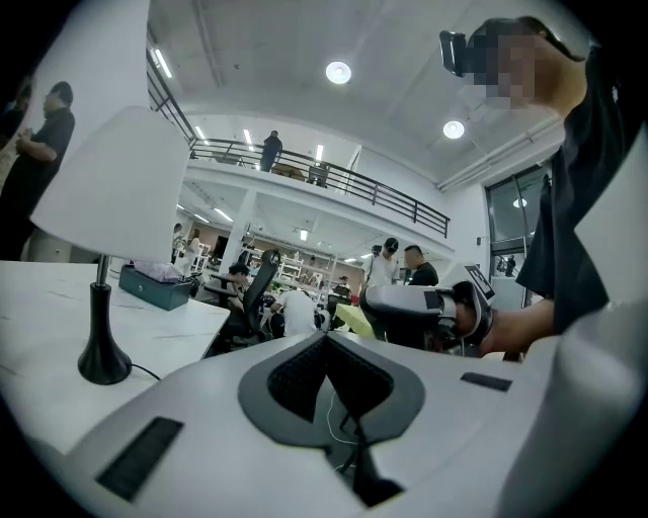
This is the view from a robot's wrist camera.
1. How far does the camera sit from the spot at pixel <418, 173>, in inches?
158.2 in
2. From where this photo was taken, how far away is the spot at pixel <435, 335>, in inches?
5.7 in
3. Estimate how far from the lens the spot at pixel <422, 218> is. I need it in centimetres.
376.4 cm
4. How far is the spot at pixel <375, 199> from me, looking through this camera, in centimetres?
353.6 cm
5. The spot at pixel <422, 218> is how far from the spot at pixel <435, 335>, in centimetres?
464.5 cm
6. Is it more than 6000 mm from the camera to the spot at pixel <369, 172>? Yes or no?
no
